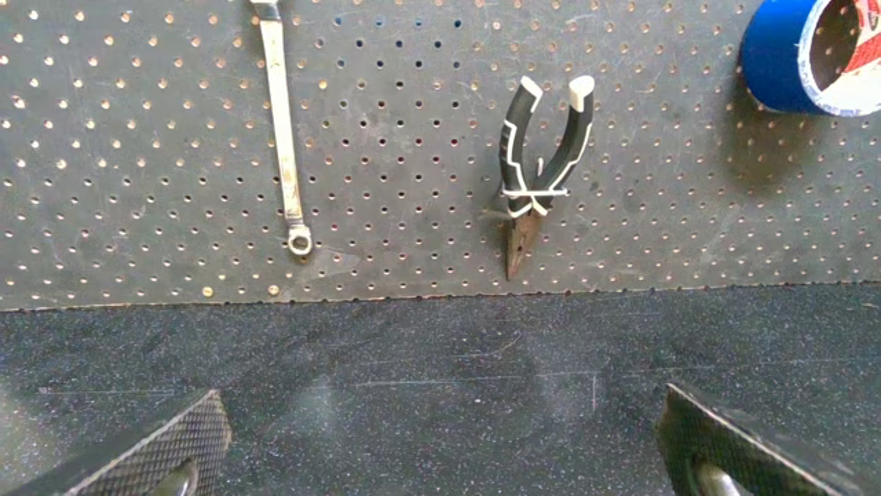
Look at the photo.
Looking through the wrist camera, do I go up or down to face the tape roll head-on? Answer in a sentence. -> I'd say up.
left shift needed to align gripper with the wrench? -> yes
How far left or right of the fingertips is the pliers? No need to be exact. Tell me briefly. -> Close to 5 centimeters right.
How far off are the gripper fingertips from the pegboard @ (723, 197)? No need to be exact. Answer in a sentence. -> The fingertips are 37 centimeters from the pegboard.
Does the tape roll lie on the left-hand or right-hand side of the gripper? Tell me briefly. -> Right, as far as I can tell.
How far forward of the tool tip is the pliers, along the tool axis? No need to be exact. Tell me briefly. -> About 23 centimeters.
